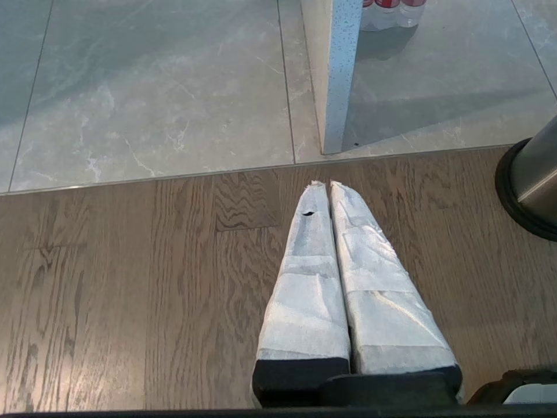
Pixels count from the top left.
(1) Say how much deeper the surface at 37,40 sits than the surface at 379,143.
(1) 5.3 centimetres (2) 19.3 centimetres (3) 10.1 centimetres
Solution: (2)
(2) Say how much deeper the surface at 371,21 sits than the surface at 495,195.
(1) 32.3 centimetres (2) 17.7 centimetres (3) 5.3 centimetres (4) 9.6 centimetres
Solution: (2)
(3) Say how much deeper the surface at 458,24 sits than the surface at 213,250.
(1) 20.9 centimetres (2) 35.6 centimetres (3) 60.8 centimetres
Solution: (1)
